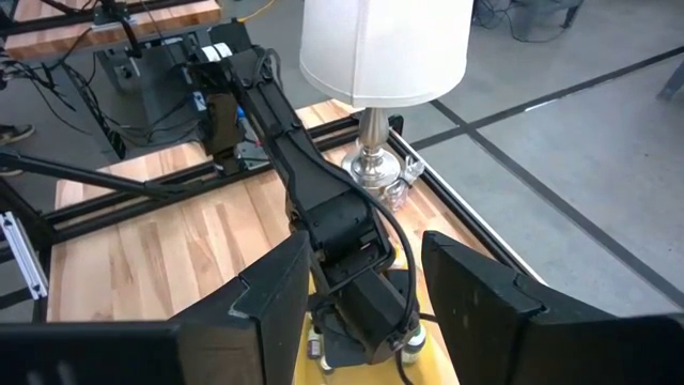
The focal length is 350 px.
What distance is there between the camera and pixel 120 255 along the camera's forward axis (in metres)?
0.64

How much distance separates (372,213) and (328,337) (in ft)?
0.52

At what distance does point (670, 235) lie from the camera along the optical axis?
164.7 centimetres

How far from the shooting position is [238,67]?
357 millimetres

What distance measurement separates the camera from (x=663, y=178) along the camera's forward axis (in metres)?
1.90

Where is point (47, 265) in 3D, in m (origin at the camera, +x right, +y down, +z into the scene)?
(-0.533, 0.139, 0.625)

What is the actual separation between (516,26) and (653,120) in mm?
1521

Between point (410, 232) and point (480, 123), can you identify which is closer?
point (410, 232)

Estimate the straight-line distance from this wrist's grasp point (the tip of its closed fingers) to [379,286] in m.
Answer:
0.22

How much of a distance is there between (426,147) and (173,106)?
154.7 cm

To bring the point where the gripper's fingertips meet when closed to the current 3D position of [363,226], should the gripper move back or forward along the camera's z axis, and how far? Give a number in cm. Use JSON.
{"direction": "forward", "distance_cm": 21.4}

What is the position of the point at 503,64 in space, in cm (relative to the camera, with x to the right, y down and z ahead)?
(133.7, -101.7, 280.2)

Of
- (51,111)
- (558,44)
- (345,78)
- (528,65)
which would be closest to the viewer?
(345,78)

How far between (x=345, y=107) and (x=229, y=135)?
373 mm

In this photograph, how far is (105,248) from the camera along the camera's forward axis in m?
0.65

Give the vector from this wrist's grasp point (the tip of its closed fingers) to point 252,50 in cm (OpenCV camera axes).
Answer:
(-10.4, -16.8, 26.2)

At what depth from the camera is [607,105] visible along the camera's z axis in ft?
7.84

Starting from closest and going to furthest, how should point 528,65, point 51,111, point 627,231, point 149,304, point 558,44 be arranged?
point 149,304
point 627,231
point 51,111
point 528,65
point 558,44

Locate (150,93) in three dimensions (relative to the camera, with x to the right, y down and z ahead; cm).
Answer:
(-120.0, -60.8, 217.8)

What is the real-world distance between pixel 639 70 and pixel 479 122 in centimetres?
156.4

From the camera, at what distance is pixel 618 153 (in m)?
2.05

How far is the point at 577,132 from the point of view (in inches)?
86.56

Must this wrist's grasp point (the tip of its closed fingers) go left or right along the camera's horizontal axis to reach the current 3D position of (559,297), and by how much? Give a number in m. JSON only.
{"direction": "right", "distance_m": 0.032}

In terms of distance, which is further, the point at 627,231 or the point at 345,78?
the point at 627,231

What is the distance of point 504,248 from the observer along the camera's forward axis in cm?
61.6

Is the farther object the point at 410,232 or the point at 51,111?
the point at 51,111

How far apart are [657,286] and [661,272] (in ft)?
0.29
